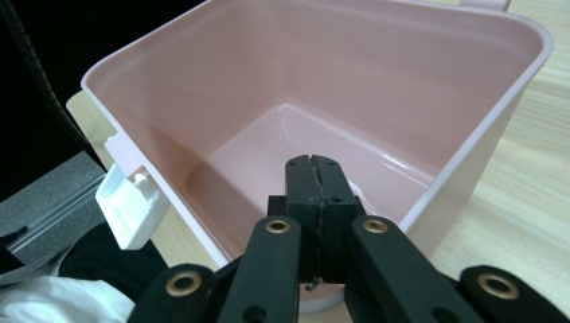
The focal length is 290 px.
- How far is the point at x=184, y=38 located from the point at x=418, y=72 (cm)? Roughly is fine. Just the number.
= 17
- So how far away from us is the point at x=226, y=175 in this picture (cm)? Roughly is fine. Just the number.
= 28
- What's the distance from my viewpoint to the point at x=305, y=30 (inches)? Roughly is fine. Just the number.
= 9
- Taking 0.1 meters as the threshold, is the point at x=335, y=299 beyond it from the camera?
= no
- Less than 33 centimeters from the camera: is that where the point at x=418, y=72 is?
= yes
